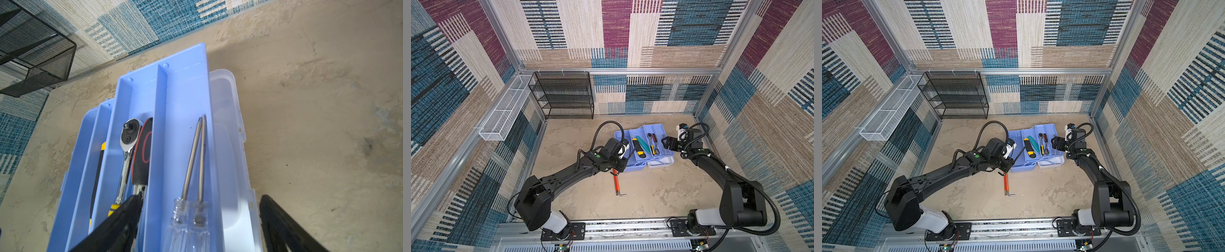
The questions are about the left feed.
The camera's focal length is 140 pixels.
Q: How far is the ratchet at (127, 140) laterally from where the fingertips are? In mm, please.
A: 76 millimetres to the left.
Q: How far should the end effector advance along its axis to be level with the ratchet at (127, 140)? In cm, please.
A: About 7.0 centimetres.
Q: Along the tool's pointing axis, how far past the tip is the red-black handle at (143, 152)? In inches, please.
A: About 2.0 inches.
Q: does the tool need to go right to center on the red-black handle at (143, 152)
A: No.
